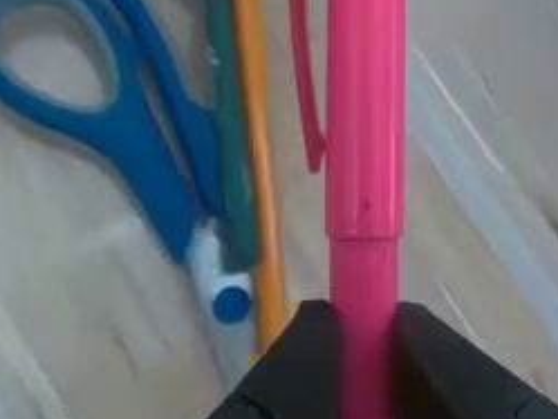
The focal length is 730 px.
[INFO] the surface at (146, 171) distance from lens (centimeters): 19.5
[INFO] deeper object, the surface at (157, 88) vs the surface at (314, 417): surface at (157, 88)
[INFO] the surface at (337, 281) camera depth (centimeters): 10.6
[INFO] measured depth of the surface at (518, 122) (centimeters): 24.0
[INFO] depth to the surface at (348, 23) (centimeters): 10.5
[INFO] estimated depth of the surface at (227, 388) (centimeters): 19.3
